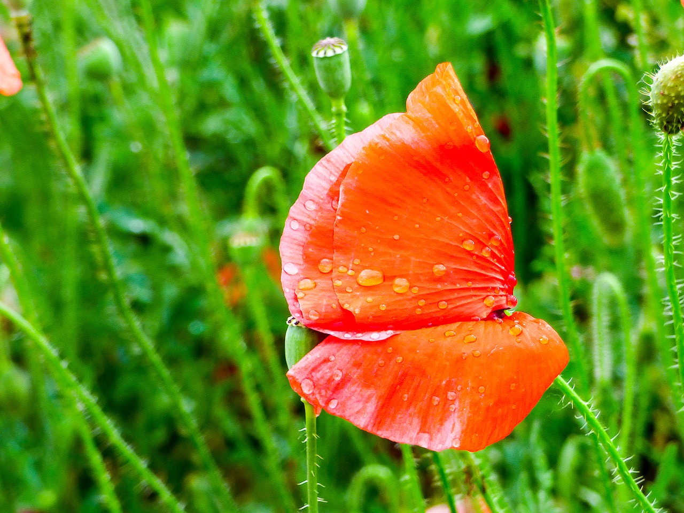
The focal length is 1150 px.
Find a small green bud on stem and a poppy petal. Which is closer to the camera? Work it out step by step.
Small green bud on stem: at (332, 67), depth ≈ 23.7 cm
Poppy petal: at (437, 380), depth ≈ 18.4 cm
Depths: 18.4 < 23.7
Closer: poppy petal
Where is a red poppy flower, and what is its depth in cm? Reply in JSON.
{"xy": [414, 282], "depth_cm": 19.1}
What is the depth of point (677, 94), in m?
0.190
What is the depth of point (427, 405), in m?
0.182
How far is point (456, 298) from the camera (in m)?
0.192
